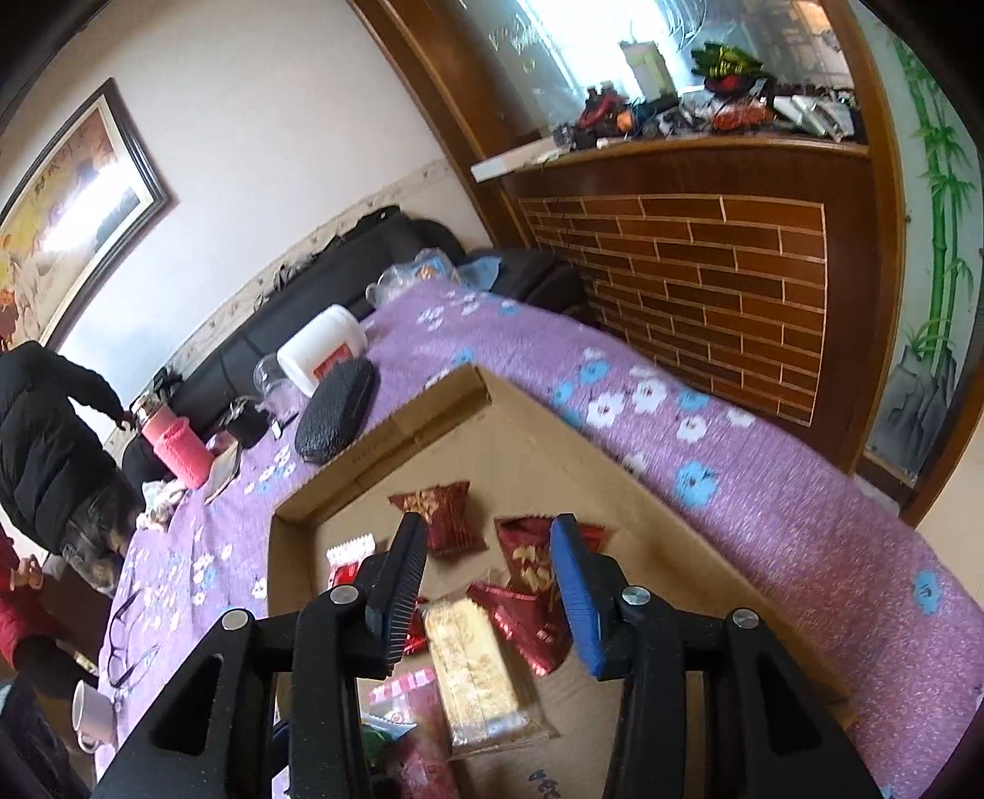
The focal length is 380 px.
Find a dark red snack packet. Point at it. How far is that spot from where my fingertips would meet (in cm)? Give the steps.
Where the fingertips would meet: at (488, 528), depth ≈ 12.9 cm
Dark red snack packet: at (438, 503), depth ≈ 20.6 cm
Ahead = object depth − fingertip depth = 20.6 − 12.9 = 7.7 cm
Right of the fingertips ≈ -2.7 cm
Down from the fingertips ≈ 0.7 cm
Distance = √(ahead² + right² + down²) = √(7.7² + (-2.7)² + 0.7²) = 8.2 cm
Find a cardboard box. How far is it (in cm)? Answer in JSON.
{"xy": [473, 425], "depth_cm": 29.1}
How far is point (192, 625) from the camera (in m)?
0.26
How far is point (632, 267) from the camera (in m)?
0.84
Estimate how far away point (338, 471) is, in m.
0.28
